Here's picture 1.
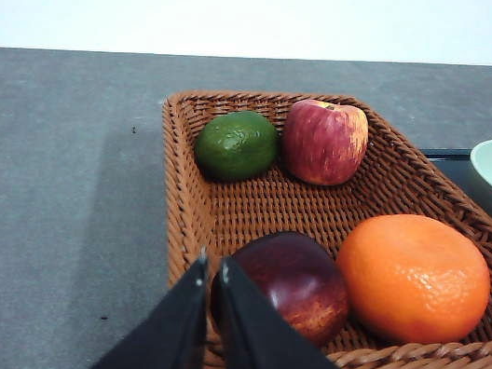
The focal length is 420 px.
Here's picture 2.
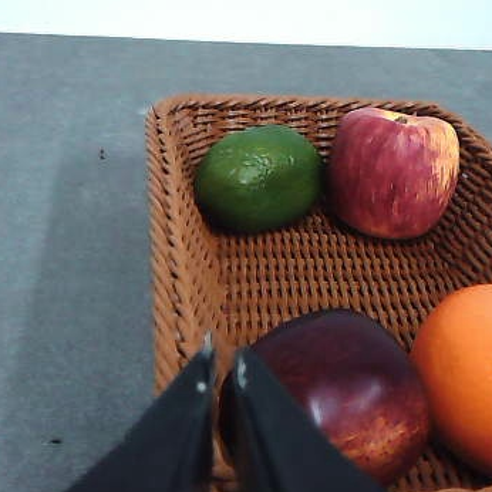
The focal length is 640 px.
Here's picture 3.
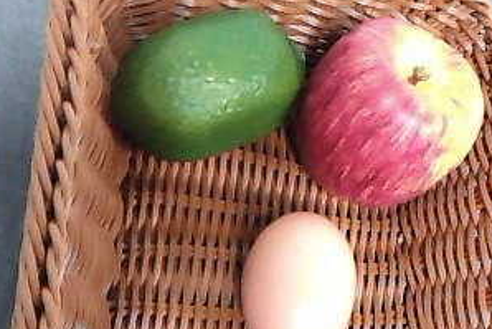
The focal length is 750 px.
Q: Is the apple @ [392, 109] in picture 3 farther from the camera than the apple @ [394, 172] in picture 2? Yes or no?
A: No.
